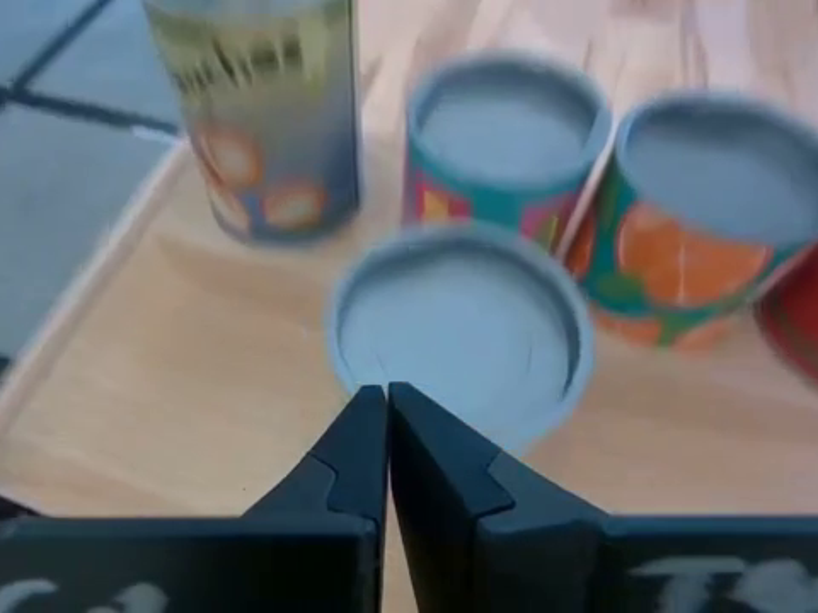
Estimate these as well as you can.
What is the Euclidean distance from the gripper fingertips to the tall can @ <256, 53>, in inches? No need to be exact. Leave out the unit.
4
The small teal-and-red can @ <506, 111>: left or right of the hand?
right
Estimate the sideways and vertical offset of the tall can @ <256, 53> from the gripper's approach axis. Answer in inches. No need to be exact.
1 to the left, 3 up
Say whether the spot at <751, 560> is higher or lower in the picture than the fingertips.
lower
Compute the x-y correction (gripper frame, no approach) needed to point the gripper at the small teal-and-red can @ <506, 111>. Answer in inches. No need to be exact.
2 to the right, 2 up
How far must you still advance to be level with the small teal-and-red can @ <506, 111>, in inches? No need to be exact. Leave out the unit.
4
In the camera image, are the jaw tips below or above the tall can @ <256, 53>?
below
